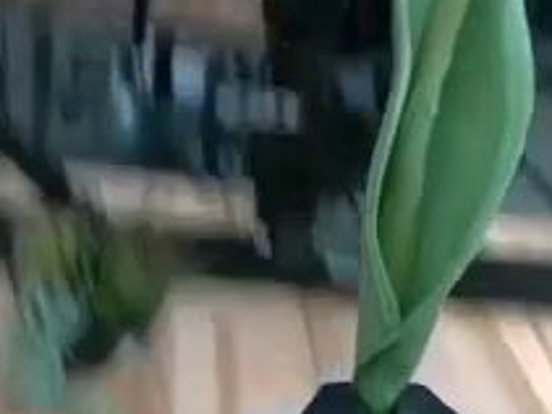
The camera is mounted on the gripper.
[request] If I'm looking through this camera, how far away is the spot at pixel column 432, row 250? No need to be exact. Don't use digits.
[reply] eleven centimetres
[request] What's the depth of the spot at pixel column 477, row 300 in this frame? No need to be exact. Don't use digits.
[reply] seventy-two centimetres
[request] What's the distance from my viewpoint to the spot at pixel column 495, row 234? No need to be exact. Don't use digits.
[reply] eighty-one centimetres
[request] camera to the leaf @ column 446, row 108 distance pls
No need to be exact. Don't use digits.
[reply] eleven centimetres
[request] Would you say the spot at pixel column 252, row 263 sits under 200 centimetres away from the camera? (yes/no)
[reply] yes
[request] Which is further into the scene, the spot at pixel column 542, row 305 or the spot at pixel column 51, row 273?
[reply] the spot at pixel column 542, row 305
